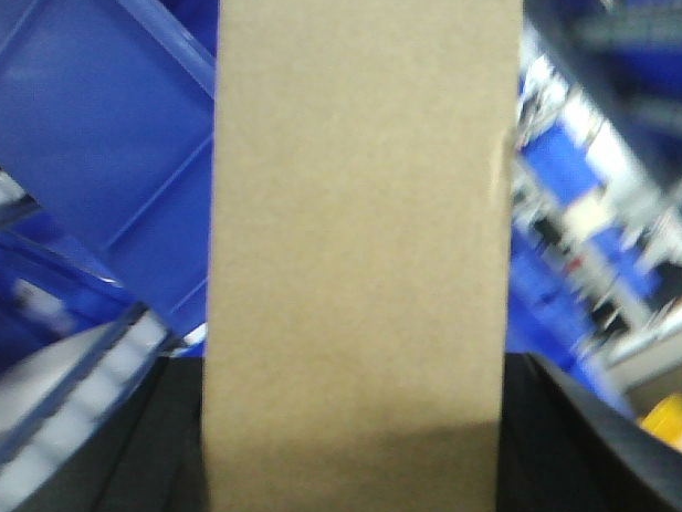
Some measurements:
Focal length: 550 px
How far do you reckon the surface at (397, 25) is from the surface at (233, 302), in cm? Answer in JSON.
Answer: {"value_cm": 5.4}
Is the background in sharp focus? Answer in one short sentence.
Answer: No, the background is blurry, especially on the right side.
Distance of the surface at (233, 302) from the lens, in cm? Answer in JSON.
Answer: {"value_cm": 9.1}
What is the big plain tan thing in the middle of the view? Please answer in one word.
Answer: Box
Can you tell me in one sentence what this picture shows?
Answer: A plain tan, box-like object fills the middle of the view close to the camera, with dark gripper parts at the bottom and blurry blue surfaces and white and blue items behind it.
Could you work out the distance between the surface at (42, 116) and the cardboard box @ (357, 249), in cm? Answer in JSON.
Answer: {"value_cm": 38.6}
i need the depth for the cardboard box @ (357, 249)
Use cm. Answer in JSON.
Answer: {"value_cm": 8.8}
